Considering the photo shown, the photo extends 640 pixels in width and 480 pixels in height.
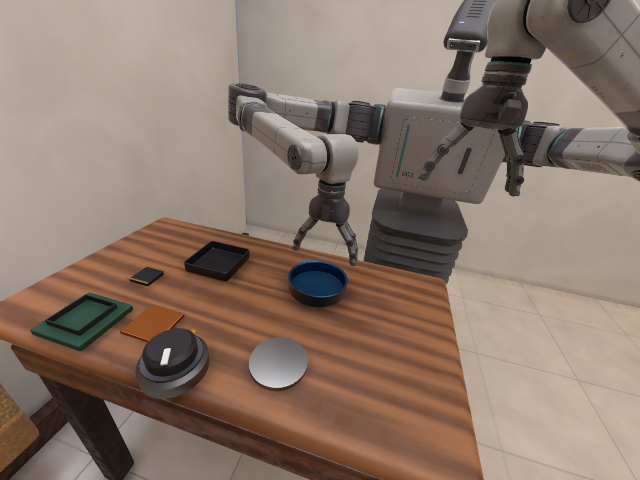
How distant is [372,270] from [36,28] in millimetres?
1209

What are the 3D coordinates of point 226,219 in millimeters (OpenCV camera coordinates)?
(-678, -149, 2035)

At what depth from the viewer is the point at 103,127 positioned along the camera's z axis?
1058mm

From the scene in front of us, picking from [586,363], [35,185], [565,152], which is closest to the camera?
[565,152]

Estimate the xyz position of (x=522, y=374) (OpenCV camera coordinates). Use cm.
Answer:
(107.3, 71.2, 148.6)

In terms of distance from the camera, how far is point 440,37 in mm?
1677

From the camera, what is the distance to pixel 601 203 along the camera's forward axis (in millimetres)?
1842

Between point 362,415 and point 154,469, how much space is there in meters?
1.005

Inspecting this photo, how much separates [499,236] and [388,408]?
81.54 inches

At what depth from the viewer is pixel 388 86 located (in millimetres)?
1863

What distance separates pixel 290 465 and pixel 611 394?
1.847 meters

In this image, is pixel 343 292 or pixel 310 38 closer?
pixel 343 292

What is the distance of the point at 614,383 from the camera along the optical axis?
148.7cm

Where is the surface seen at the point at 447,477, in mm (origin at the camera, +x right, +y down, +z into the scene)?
(183, 340, 402)

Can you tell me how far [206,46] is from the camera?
1487 mm

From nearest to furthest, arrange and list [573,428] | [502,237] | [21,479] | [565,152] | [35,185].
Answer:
[565,152]
[35,185]
[21,479]
[573,428]
[502,237]

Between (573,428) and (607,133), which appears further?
(573,428)

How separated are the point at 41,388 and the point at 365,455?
1.278m

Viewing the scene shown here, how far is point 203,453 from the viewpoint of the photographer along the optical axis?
105.9cm

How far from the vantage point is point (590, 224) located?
6.283 feet

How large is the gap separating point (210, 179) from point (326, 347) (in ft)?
4.903

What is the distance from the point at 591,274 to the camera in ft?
6.762
